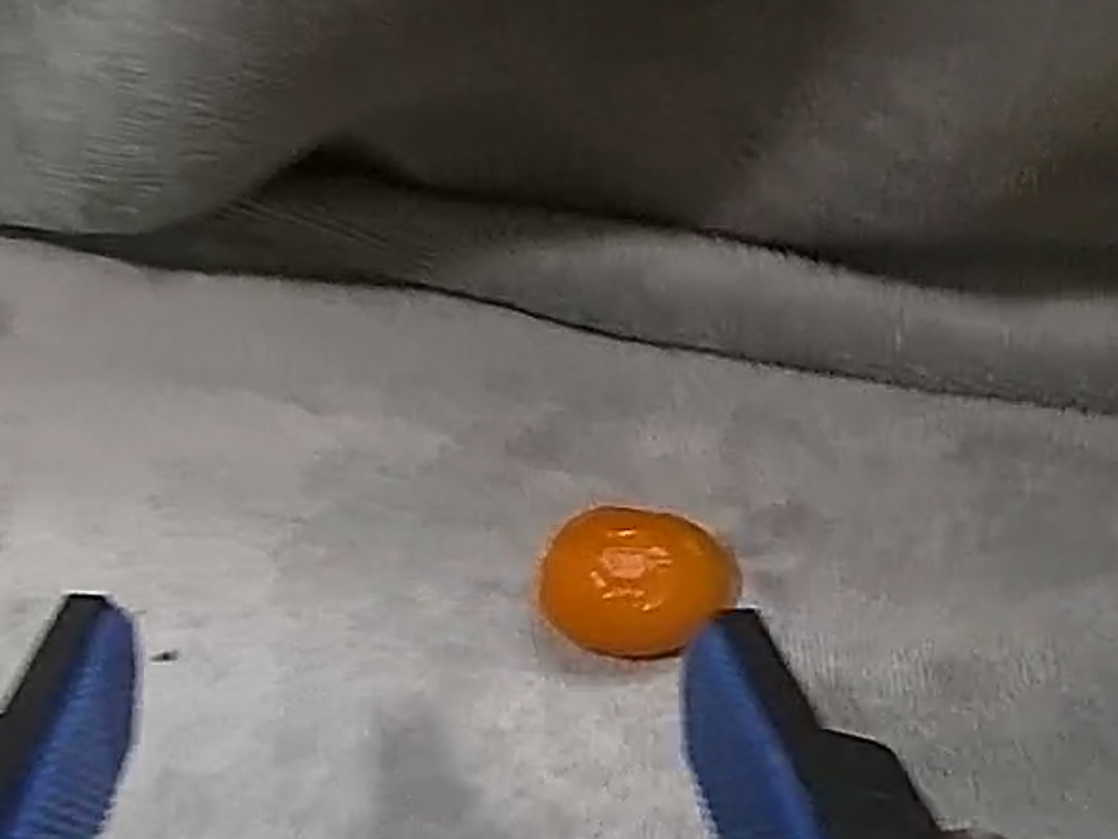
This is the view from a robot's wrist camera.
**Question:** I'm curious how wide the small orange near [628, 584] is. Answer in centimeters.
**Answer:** Around 2.9 cm

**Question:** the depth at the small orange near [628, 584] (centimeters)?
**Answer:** Around 16.4 cm

